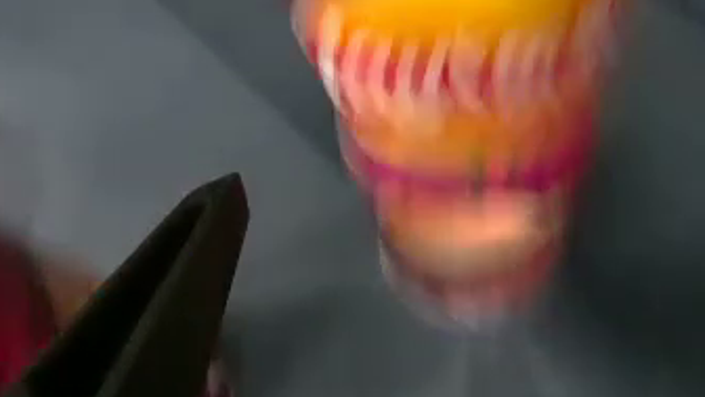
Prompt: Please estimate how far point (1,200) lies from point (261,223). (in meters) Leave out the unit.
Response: 0.102

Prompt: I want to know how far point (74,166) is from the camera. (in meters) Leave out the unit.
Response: 0.291

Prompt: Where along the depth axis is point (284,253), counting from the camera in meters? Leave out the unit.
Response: 0.261

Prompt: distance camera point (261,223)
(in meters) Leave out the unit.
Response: 0.268

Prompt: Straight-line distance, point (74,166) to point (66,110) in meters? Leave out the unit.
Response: 0.028

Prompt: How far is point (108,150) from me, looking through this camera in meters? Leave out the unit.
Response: 0.292

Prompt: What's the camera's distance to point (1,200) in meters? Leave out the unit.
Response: 0.288

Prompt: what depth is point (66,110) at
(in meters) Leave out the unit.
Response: 0.303

